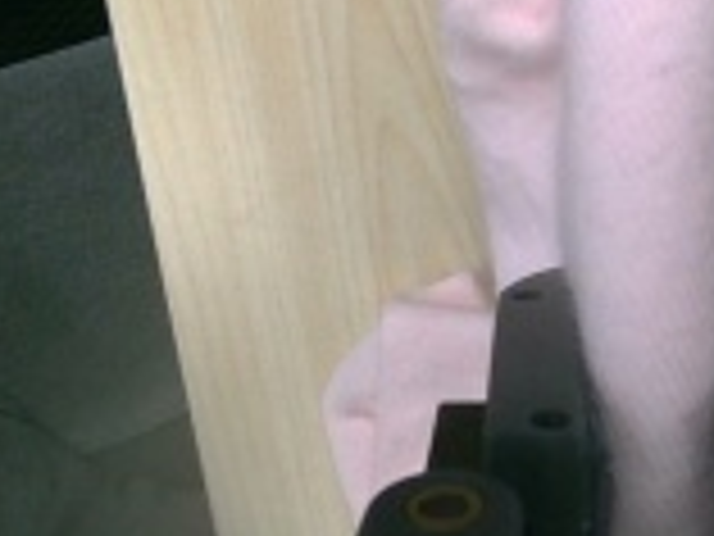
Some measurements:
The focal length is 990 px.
(1) The spot at pixel column 115, row 392 and the sock at column 620, row 20: which one is nearer to the camera?
Solution: The sock at column 620, row 20.
(2) Could you estimate how far the spot at pixel column 661, row 65 is from the camera?
Solution: Roughly 2.9 inches.
(3) Is the spot at pixel column 43, row 297 nearer to the point the photo was taken from than the spot at pixel column 266, row 215? Yes or no?
Solution: No.
(4) camera to the spot at pixel column 65, row 461 distance pls
Solution: Roughly 16.1 inches.
(5) Tell me if the spot at pixel column 184, row 320 is beyond 5 inches from the camera. Yes or no?
Solution: Yes.
